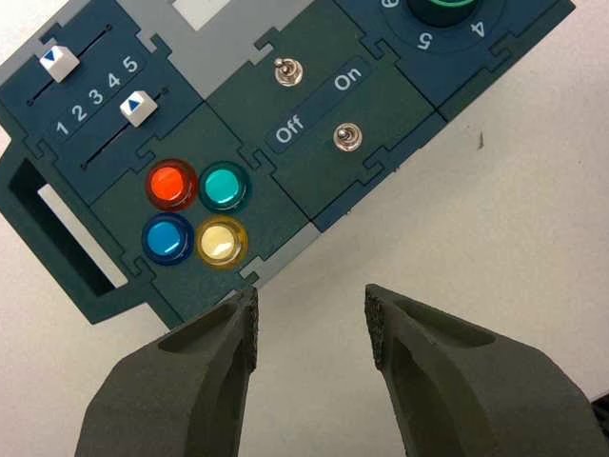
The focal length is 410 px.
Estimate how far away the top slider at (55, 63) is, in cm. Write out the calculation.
Physical span ≈ 1.8 cm
Edge pixels: (47, 72), (69, 50)
Span in the image = √((69 − 47)² + (72 − 50)²) = 31 px
Distance from the camera = focal length × physical span / span in the image = 410 × 1.8 / 31 = 23.8 cm
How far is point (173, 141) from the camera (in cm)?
25.5
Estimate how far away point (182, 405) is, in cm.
7.0
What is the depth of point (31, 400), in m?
0.352
